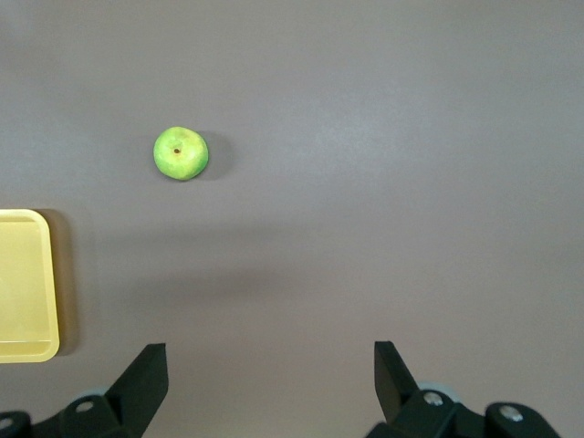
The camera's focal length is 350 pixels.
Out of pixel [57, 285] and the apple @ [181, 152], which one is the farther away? pixel [57, 285]
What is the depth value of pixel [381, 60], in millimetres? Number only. 579
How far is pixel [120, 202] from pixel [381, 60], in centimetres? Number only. 49.7
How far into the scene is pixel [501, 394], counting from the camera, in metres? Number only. 0.654
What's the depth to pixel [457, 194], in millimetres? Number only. 608
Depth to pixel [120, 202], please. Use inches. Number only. 23.6
